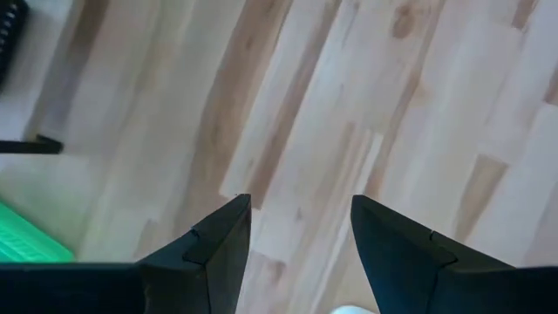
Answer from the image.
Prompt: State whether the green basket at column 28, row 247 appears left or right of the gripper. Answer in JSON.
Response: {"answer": "left"}

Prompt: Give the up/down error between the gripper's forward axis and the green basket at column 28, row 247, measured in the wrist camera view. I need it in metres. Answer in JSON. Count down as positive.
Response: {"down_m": 0.097}

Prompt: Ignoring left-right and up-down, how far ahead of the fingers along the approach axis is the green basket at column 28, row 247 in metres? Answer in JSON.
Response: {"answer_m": 0.102}

